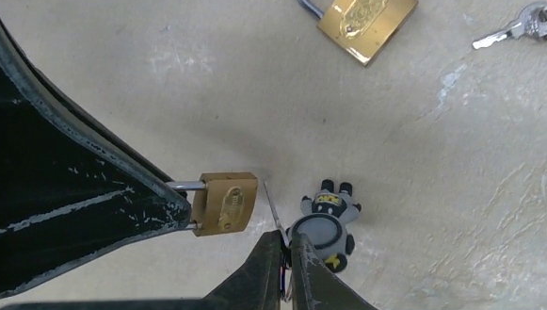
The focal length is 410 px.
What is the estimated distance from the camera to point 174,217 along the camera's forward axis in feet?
0.560

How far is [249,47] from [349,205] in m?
0.097

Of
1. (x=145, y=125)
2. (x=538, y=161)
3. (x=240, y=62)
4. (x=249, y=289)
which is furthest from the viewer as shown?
(x=145, y=125)

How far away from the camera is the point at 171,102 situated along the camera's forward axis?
0.771 ft

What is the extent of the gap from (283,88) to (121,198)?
0.330 ft

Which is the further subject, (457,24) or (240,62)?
(240,62)

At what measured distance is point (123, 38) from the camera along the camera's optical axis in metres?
0.240

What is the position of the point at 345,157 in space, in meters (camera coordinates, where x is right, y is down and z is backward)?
(0.037, 0.002, -0.208)

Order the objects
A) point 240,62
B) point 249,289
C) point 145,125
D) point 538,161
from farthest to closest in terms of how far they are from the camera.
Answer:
point 145,125 > point 240,62 > point 538,161 > point 249,289

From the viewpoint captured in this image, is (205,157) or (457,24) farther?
(205,157)

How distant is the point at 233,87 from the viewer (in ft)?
0.730

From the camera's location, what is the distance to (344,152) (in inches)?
8.19

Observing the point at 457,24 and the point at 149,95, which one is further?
the point at 149,95

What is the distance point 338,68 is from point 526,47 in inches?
3.34

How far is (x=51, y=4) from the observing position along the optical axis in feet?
0.827

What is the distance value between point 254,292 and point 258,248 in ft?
0.118

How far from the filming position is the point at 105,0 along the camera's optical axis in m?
0.240

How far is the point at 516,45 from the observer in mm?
179

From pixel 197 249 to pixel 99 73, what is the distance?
0.389 ft

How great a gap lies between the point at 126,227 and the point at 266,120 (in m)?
0.092

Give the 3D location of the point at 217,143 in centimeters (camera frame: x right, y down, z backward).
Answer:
(-3.1, -0.6, -22.9)

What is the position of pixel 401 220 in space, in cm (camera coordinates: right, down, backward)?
(6.5, 3.3, -20.3)

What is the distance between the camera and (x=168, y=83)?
0.768 ft
